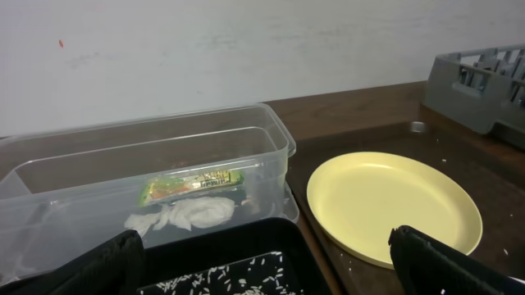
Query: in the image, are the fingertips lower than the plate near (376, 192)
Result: yep
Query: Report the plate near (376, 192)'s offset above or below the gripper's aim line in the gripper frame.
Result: 130 millimetres down
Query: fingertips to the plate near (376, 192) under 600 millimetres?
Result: yep
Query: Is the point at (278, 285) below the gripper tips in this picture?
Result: yep
